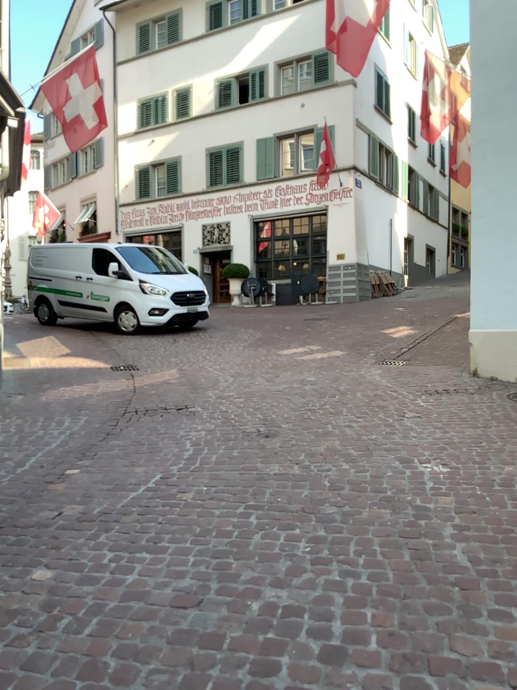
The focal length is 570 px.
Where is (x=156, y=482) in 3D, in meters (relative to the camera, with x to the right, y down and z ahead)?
(-0.64, 0.86, 3.50)

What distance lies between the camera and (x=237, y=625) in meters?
2.06

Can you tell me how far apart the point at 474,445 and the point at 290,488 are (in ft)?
4.66

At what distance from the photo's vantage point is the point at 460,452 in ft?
12.3

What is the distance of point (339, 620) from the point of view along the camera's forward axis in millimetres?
2051

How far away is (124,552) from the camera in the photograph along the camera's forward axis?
2.65 metres

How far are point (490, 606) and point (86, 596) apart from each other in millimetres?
1572

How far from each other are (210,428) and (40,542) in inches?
75.6

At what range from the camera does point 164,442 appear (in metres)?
4.30

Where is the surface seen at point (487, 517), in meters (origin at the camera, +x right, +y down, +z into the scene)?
(1.12, 0.86, 2.80)

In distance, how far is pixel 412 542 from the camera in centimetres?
258

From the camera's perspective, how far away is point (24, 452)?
4148 millimetres

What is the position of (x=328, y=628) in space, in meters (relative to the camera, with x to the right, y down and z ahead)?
(0.24, 1.01, 2.01)

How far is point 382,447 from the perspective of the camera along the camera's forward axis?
3.92 m

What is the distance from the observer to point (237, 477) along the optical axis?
3516 millimetres

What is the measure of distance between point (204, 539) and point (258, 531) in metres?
0.26
